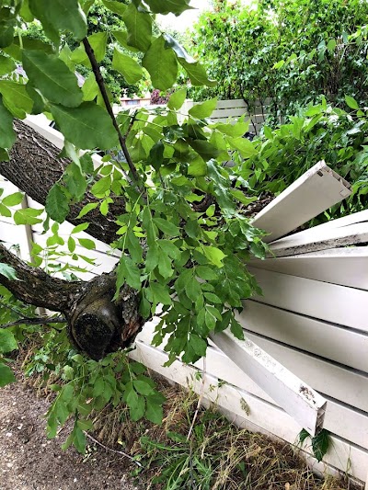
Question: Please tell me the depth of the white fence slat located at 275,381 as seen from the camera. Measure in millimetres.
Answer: About 1769mm.

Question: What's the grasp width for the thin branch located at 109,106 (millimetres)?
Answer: About 12mm.

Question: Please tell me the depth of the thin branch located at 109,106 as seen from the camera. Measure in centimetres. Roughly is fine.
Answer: About 116cm.

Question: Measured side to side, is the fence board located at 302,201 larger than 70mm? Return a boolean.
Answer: True

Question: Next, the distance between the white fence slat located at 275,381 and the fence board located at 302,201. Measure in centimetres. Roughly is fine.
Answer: About 64cm.

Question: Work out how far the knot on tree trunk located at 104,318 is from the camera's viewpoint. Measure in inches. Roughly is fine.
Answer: About 74in.

